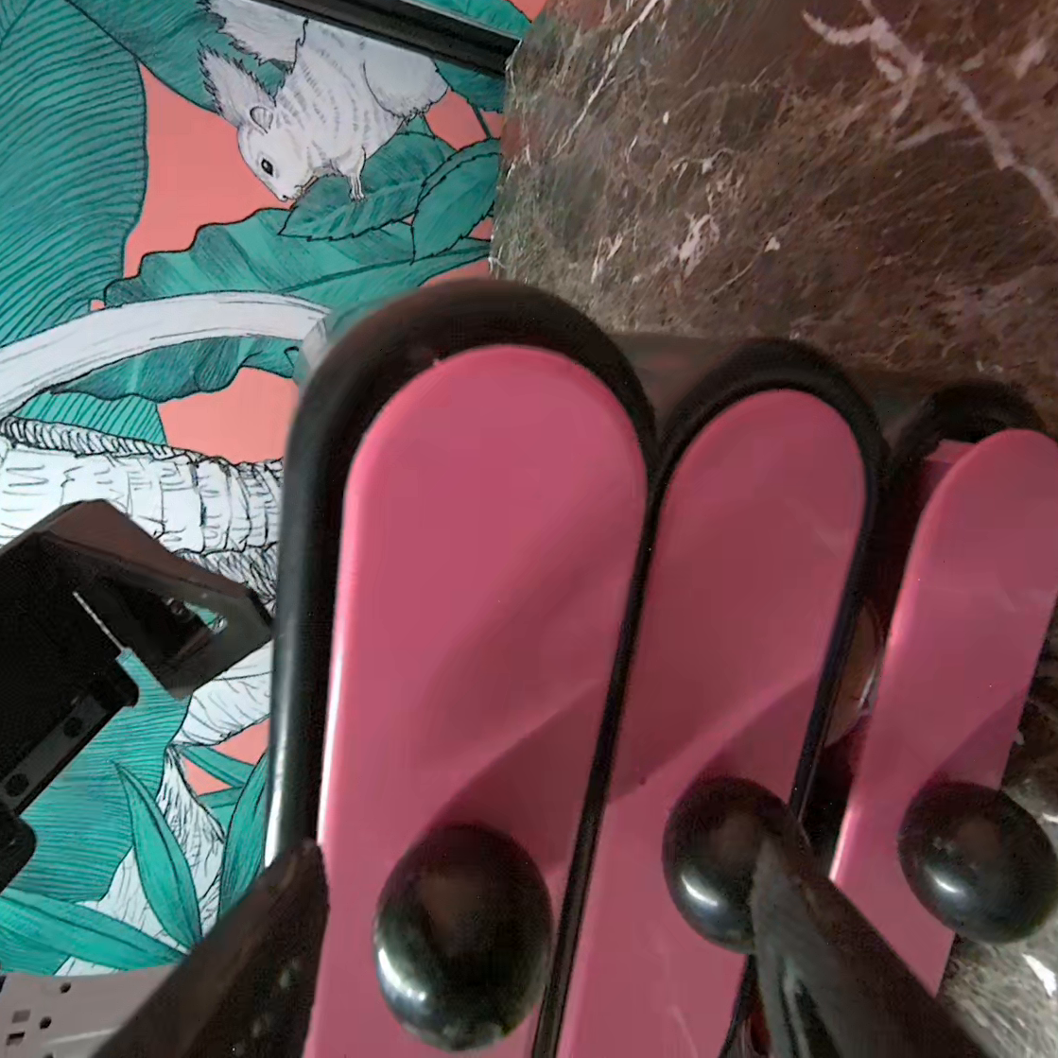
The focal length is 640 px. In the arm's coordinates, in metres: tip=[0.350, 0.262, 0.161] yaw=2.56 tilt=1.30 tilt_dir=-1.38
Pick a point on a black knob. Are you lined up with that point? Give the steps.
Black knob: at (461, 933)
Where the gripper would land if lowered vertically: (1034, 829)
Offset right in the image ~ -0.013 m
Offset up in the image ~ -0.010 m
Image right, in the arm's axes = (cos(yaw), sin(yaw)) = (cos(2.56), sin(2.56)) = (-0.836, 0.549)
Image up, in the arm's axes = (-sin(yaw), cos(yaw)) = (-0.549, -0.836)
Move = offset right * image right + offset up * image up = -0.013 * (-0.836, 0.549) + (-0.010) * (-0.549, -0.836) = (0.016, 0.001) m
Goal = tip + move = (0.350, 0.262) + (0.016, 0.001) = (0.366, 0.263) m
Distance to move = sqrt(0.016**2 + 0.001**2) = 0.016 m
Lined up (within 0.02 m)? 0.016 < 0.02, so yes
